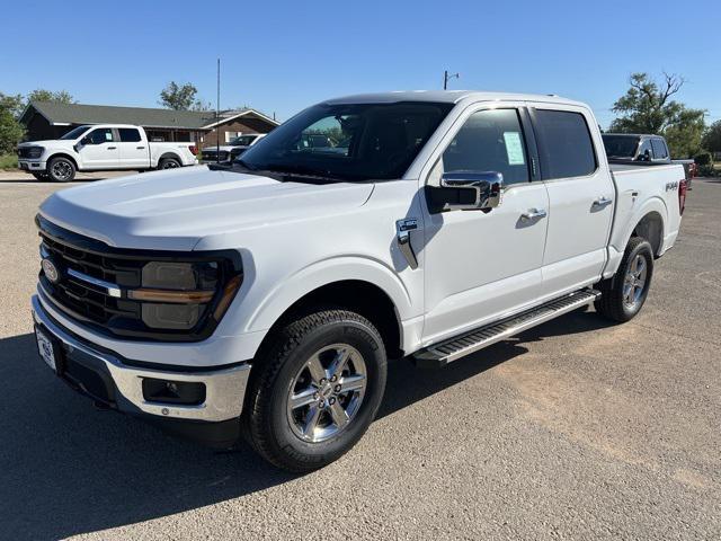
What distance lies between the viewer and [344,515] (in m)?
2.73

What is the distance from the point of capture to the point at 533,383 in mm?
4219

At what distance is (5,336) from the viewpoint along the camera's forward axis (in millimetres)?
4738

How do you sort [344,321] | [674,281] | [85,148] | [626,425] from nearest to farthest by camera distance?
[344,321]
[626,425]
[674,281]
[85,148]

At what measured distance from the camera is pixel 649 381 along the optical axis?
431cm

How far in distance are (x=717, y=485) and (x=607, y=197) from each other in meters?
2.44

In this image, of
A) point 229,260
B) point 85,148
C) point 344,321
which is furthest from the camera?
point 85,148

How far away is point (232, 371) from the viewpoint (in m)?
2.55

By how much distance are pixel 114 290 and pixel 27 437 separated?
1372mm

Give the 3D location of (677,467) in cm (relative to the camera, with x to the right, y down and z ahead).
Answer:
(171, 106, 320)

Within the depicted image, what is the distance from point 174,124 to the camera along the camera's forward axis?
4819cm

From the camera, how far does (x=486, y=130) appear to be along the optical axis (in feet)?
12.5

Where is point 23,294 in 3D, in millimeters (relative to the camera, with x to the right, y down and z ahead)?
(-3331, 239, 5863)

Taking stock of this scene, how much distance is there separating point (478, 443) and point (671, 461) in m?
1.04

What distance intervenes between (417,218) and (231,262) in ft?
3.75

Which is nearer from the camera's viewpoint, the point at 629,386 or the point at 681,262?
the point at 629,386

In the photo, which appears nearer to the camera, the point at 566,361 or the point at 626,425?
the point at 626,425

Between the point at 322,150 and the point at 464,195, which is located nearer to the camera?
the point at 464,195

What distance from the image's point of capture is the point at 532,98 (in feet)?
14.1

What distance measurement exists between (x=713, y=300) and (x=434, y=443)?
15.3ft

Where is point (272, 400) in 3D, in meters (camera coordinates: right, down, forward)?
(-0.40, 0.59, 2.71)

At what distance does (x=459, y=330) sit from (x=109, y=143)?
1981cm

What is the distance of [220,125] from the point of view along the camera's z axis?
52.1 m
